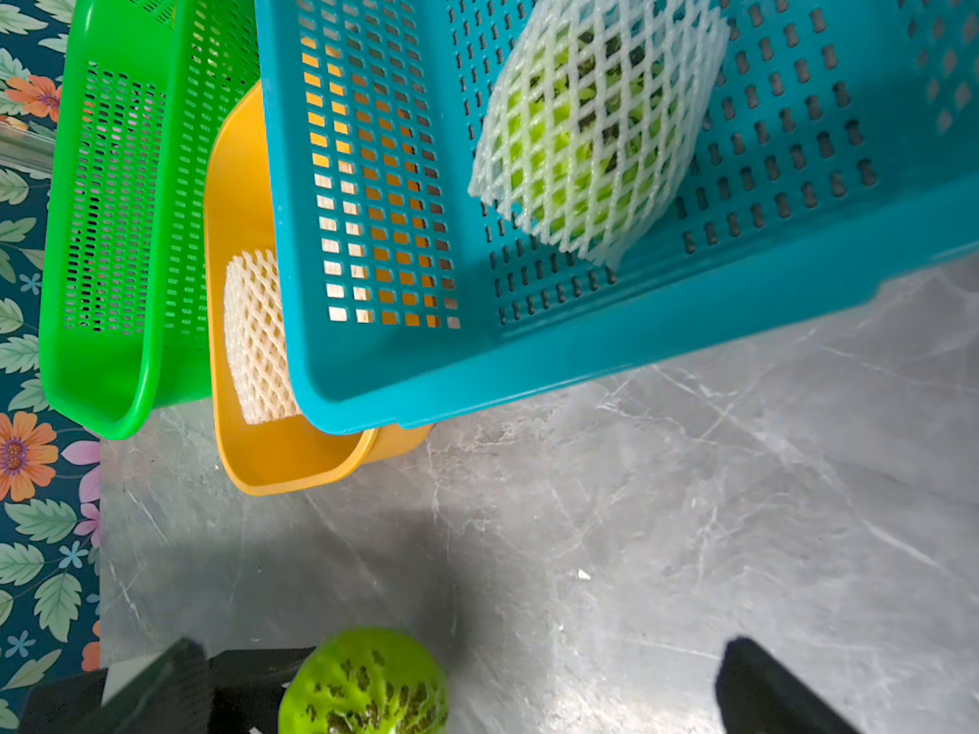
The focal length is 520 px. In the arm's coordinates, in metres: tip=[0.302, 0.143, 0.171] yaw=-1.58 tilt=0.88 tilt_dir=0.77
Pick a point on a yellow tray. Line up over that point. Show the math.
Yellow tray: pixel (284, 456)
Spot straight below the gripper: (703, 541)
Error right in the image ≈ -0.251 m
Error up in the image ≈ 0.027 m
Image right, in the arm's axes = (cos(yaw), sin(yaw)) = (cos(-1.58), sin(-1.58)) = (-0.009, -1.000)
Image up, in the arm's axes = (-sin(yaw), cos(yaw)) = (1.000, -0.009)
Move = error right × image right + error up × image up = -0.251 × (-0.009, -1.000) + 0.027 × (1.000, -0.009) = (0.029, 0.251) m
New position = tip + move = (0.302, 0.143) + (0.029, 0.251) = (0.331, 0.394) m
Length of the move = √(0.029² + 0.251²) = 0.253 m
Lined up to begin with (within 0.02 m)? 0.253 ≥ 0.02, so no
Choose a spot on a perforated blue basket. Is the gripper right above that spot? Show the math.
Perforated blue basket: pixel (936, 110)
Spot straight below the gripper: (703, 541)
Error right in the image ≈ 0.082 m
Error up in the image ≈ 0.138 m
Image right, in the arm's axes = (cos(yaw), sin(yaw)) = (cos(-1.58), sin(-1.58)) = (-0.009, -1.000)
Image up, in the arm's axes = (-sin(yaw), cos(yaw)) = (1.000, -0.009)
Move = error right × image right + error up × image up = 0.082 × (-0.009, -1.000) + 0.138 × (1.000, -0.009) = (0.137, -0.083) m
New position = tip + move = (0.302, 0.143) + (0.137, -0.083) = (0.439, 0.060) m
Length of the move = √(0.137² + (-0.083)²) = 0.160 m
Lined up (within 0.02 m)? 0.160 ≥ 0.02, so no
